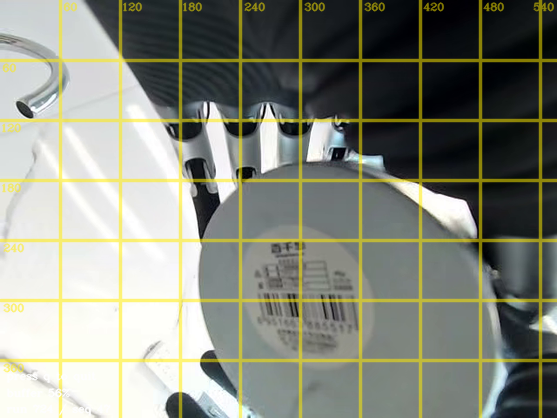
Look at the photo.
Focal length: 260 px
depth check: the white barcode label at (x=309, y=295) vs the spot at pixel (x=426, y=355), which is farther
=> The white barcode label at (x=309, y=295)
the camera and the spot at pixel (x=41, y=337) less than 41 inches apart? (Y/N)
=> Y
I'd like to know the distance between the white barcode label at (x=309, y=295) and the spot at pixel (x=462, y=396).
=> 2.0 inches
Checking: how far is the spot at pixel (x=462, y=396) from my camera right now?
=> 2.9 inches
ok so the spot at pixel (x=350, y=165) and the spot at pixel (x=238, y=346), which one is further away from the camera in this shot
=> The spot at pixel (x=238, y=346)
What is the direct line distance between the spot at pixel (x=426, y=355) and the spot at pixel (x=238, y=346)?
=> 3.0 inches
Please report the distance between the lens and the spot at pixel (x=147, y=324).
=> 26.1 inches
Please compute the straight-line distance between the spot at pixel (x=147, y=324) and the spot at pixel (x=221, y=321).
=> 26.4 inches
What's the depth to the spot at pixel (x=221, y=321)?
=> 4.7 inches
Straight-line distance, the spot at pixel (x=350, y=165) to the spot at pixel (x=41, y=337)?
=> 25.8 inches
